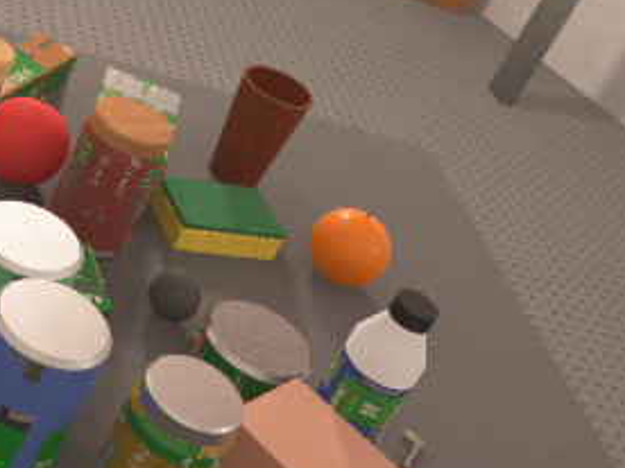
**Question:** does the can at column 23, row 385 sit closer to the lens than the ball at column 175, row 295 does
**Answer:** yes

**Question:** Depth check: is point column 23, row 73 in front of point column 114, row 114 from the camera's point of view?
**Answer:** no

**Question:** what depth is the jar at column 112, row 172 at
Answer in cm. Roughly is fine. Tell me briefly.
**Answer:** The depth is 93 cm.

**Question:** How far does point column 71, row 374 lie from the point of view of this shot? Answer in cm. Roughly is fine. Tell me briefly.
**Answer:** 70 cm or so.

